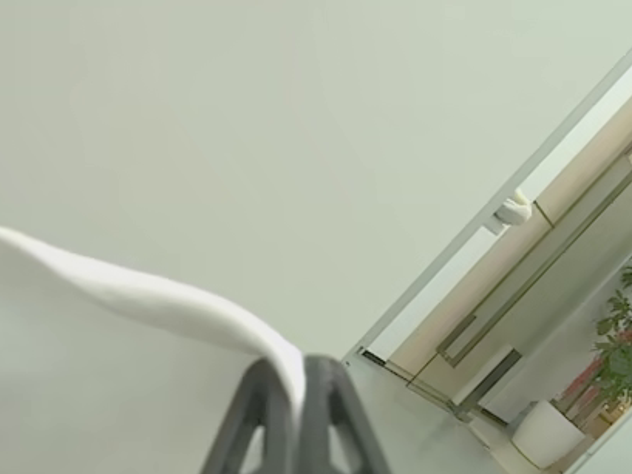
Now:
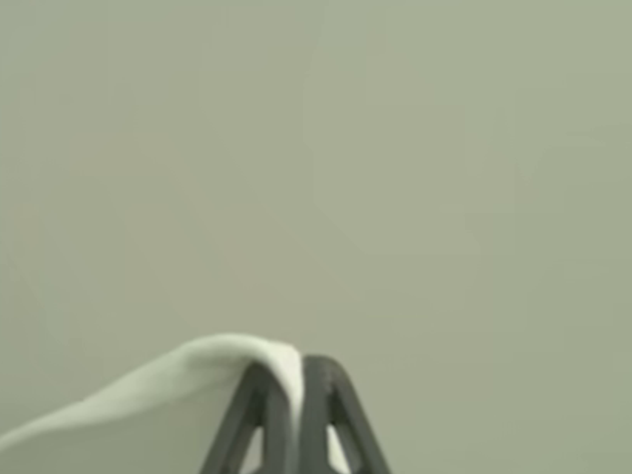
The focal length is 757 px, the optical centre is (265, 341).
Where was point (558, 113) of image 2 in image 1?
out of view
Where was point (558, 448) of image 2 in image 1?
[261, 211]
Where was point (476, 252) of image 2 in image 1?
[188, 5]
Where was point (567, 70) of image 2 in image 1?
out of view
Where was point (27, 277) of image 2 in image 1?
out of view
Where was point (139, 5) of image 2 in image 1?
out of view
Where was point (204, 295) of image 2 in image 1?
out of view
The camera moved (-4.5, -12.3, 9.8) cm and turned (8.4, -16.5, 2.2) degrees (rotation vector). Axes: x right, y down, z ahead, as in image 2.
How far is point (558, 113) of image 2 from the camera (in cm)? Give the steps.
In image 1: out of view, so can't triangulate
Depth ~ 53.9 cm
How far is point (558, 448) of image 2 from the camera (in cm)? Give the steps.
In image 1: (261, 211)
Lens distortion: small
Corrected for the turn = (261, 211) rotated by (-8.4, 16.5, -2.2) degrees = (481, 317)
Disparity in y = 317 - 448 = -131 px
Pixels from centre = 317 - 341 = -24 px
Depth = (focal length * move down - pixels from centre * move ahead) / disparity = (757 * (-12.3) - (-24) * 9.8) / (-131) = (-9311.1 - (-235.2)) / (-131) = -9075.9 / (-131) = 69.3 cm
